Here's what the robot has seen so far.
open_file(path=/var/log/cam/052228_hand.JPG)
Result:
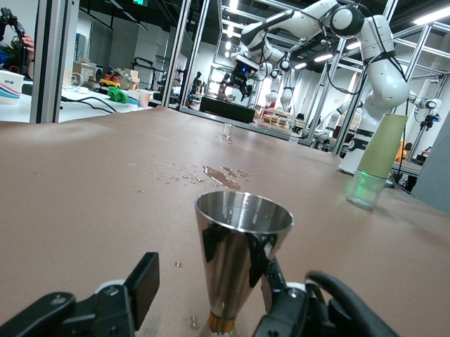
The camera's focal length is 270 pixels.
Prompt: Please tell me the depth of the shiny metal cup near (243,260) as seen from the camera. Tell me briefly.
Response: 0.139 m or so.

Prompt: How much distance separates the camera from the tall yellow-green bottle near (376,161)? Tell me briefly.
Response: 0.650 m, roughly.

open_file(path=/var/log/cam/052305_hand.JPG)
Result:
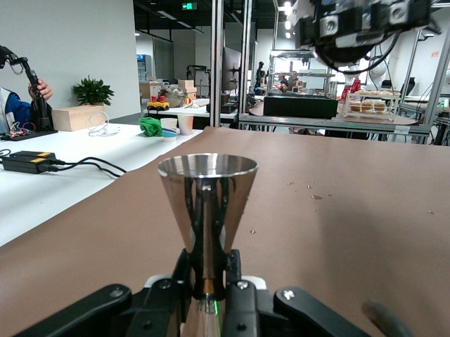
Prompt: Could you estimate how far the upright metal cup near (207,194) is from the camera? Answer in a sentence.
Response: That's 0.110 m.

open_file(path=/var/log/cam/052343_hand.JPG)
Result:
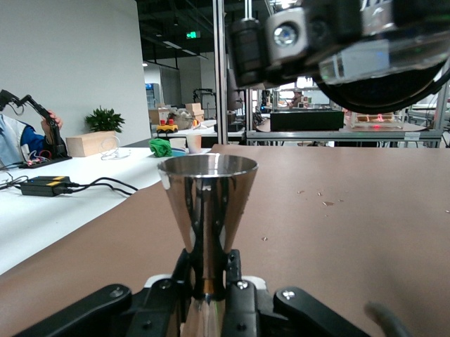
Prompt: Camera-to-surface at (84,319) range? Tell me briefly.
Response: Somewhere near 0.095 m.

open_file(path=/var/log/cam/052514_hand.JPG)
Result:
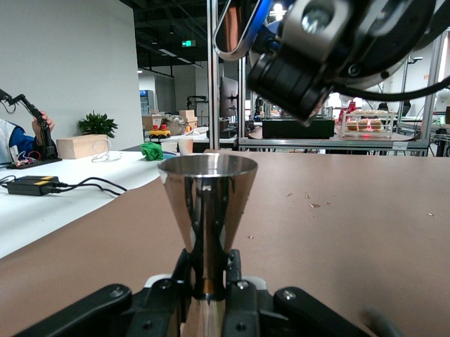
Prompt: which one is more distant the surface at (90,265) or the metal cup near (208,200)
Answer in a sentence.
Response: The farther one is the surface at (90,265).

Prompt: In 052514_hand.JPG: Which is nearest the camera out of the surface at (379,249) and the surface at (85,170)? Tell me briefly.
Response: The surface at (379,249), by the look of it.

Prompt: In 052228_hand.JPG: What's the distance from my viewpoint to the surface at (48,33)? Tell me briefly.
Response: 0.530 m from the camera.

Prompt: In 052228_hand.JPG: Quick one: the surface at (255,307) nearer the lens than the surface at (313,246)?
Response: Yes

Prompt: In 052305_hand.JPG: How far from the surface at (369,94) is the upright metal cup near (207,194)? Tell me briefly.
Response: roughly 2.138 m

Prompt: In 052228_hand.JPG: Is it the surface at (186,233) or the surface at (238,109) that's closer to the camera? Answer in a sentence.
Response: I'd say the surface at (186,233).

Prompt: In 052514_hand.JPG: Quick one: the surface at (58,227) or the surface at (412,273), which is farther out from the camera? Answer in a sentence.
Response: The surface at (58,227) is the farther one.

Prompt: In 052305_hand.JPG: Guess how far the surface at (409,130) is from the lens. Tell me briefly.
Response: 1.677 m, roughly.

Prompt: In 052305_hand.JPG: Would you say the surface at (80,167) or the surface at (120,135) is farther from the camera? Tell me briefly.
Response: The surface at (120,135).

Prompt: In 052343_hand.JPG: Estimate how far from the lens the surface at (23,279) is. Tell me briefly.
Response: About 0.360 m from the camera.

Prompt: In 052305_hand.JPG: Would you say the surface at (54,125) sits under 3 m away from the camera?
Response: Yes

